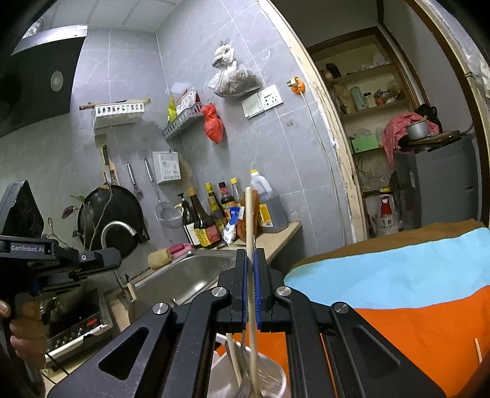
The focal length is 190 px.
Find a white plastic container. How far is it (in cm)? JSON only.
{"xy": [273, 221], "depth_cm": 69.3}
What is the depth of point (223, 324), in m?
0.064
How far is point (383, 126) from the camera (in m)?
1.353
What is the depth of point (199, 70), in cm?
76.8
